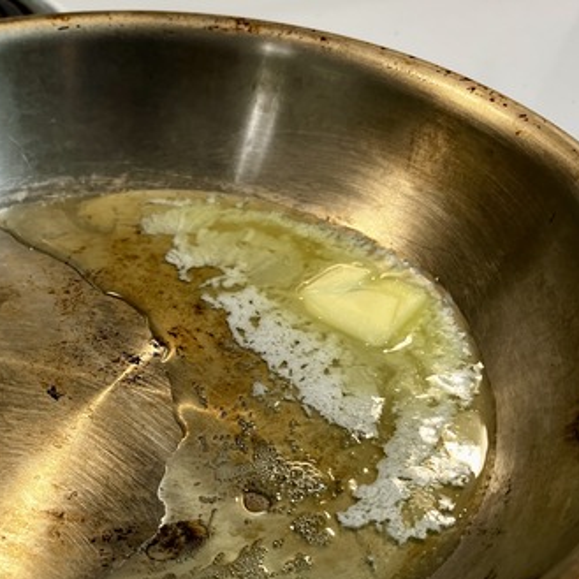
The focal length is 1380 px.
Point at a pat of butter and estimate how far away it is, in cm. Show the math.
Pixel: (363, 303)
Opposite edges: (300, 291), (417, 312)
Apparent span = √((417 - 300)² + (312 - 291)²) = 119 px
Physical span ≈ 2.9 cm
Distance = focal length · physical span / apparent span = 1380 · 2.9 / 119 = 33.6 cm
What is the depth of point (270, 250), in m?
0.356
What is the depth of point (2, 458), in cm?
30.9
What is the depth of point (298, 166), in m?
0.368
